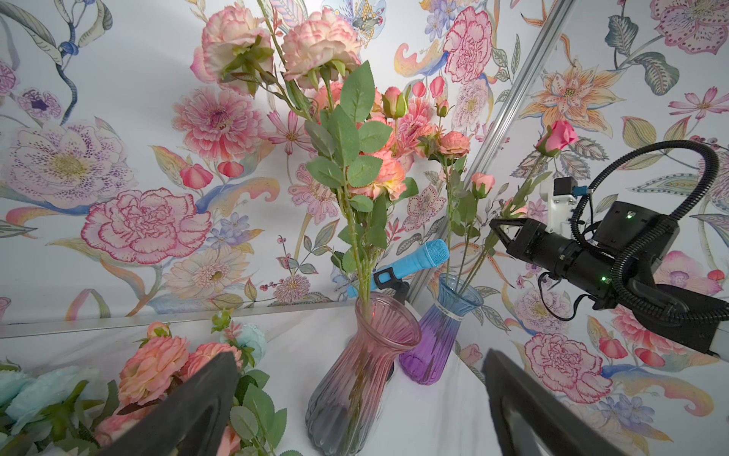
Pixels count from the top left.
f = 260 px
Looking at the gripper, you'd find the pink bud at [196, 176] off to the left in this shot.
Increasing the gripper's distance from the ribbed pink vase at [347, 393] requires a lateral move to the right.
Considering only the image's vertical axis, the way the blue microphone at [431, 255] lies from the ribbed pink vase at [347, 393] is up.
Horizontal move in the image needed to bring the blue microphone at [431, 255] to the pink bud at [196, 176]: left.
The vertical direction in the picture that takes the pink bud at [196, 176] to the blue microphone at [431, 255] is down.
